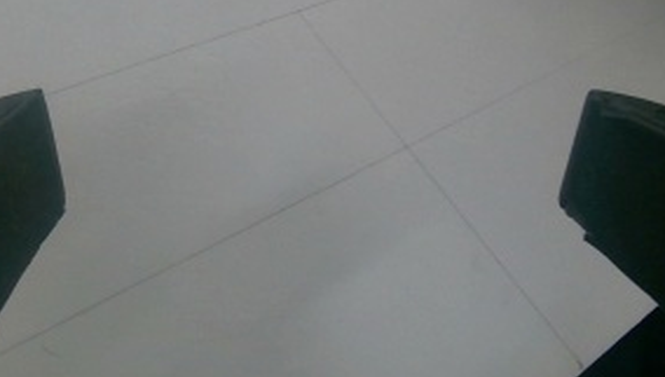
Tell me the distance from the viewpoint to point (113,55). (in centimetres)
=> ~22.0 cm
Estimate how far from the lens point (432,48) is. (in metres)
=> ~0.267 m
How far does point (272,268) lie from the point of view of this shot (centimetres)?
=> ~19.2 cm
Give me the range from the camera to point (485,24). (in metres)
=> ~0.285 m
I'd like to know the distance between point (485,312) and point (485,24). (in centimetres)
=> ~16.1 cm
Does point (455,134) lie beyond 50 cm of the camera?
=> no
